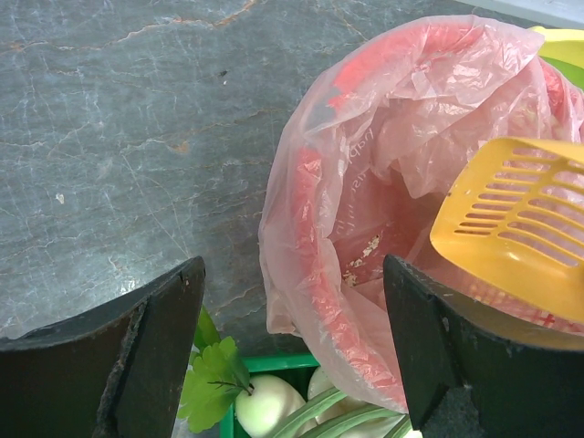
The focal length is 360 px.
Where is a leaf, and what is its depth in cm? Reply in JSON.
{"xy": [217, 378], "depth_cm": 27.4}
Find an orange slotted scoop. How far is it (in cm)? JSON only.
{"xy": [509, 223], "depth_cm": 20.3}
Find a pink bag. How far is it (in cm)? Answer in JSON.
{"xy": [378, 140], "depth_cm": 29.7}
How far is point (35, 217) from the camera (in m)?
0.34
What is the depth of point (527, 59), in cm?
23.6
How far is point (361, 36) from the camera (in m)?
0.47
